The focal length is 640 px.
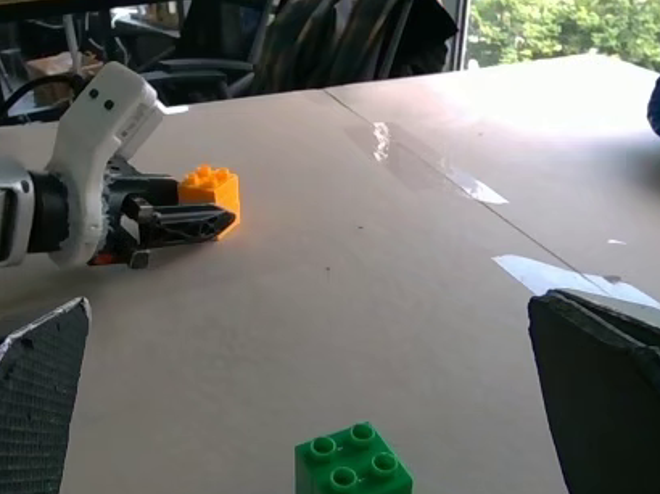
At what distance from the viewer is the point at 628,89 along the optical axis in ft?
2.438

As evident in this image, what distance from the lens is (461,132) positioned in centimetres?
63.2

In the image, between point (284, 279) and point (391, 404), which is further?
point (284, 279)

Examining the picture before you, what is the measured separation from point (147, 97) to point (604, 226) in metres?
0.316

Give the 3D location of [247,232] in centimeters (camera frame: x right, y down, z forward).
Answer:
(-5.9, -1.0, 45.0)

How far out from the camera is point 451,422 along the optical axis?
0.294 m

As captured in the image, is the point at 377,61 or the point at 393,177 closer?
the point at 393,177

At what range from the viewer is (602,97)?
0.721 metres

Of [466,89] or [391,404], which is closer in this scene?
[391,404]

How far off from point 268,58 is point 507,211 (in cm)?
73.6

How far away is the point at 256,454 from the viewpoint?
0.274 m

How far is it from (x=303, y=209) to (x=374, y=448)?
10.77 inches

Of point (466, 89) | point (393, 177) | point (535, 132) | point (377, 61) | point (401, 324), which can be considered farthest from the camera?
point (377, 61)

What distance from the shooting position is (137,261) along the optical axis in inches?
15.78

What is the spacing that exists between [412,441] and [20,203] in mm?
234

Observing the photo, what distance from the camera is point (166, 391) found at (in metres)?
0.306

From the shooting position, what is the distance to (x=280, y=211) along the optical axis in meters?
0.480

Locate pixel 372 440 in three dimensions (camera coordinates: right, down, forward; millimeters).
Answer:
(14, 68, 230)

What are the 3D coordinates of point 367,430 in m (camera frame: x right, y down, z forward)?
(0.013, 0.066, 0.235)

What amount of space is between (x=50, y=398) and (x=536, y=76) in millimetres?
807

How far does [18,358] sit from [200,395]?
0.793 ft

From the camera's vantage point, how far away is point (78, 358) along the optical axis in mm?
93

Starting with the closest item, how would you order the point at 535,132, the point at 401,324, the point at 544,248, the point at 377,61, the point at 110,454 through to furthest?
the point at 110,454, the point at 401,324, the point at 544,248, the point at 535,132, the point at 377,61
